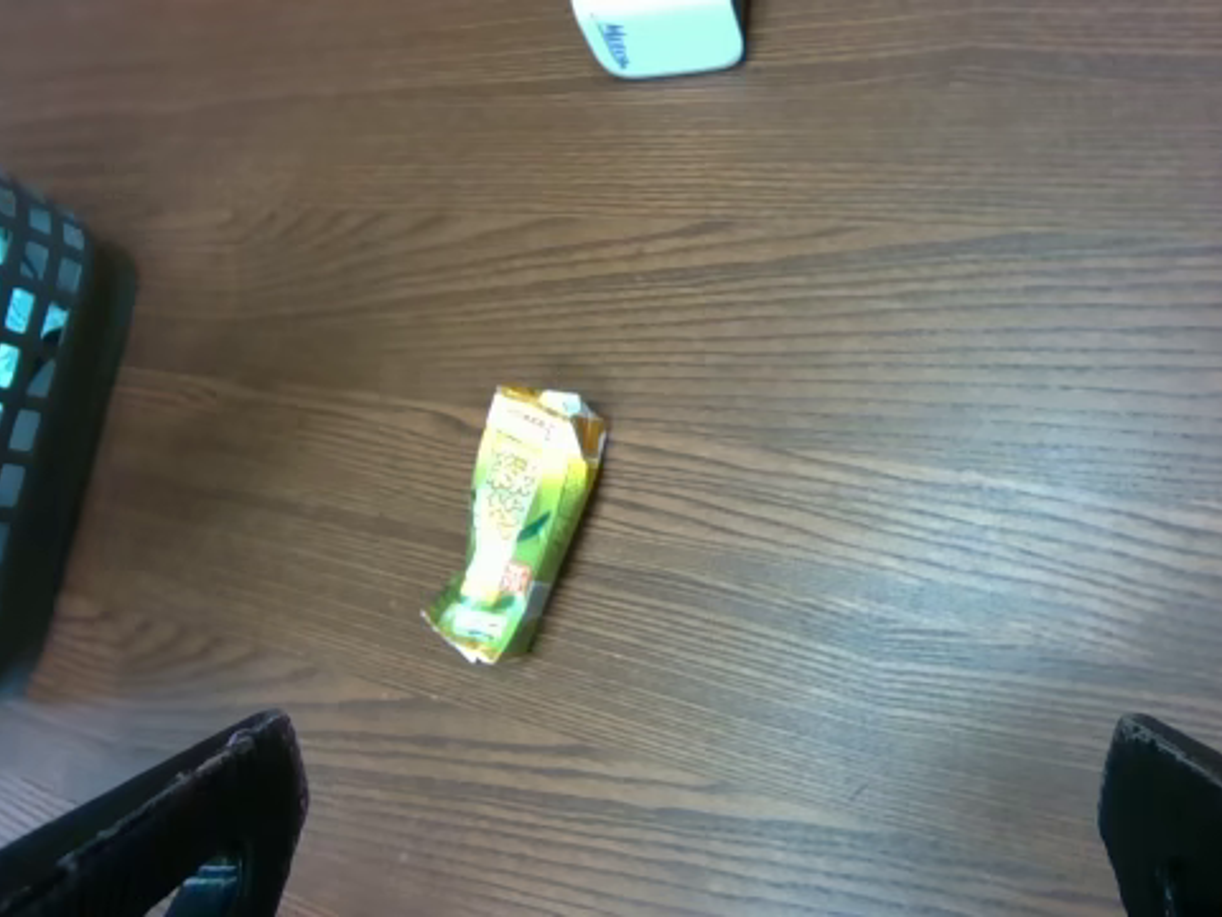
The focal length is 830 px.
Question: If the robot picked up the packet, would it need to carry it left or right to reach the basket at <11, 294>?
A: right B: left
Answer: B

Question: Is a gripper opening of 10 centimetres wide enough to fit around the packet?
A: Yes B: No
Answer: A

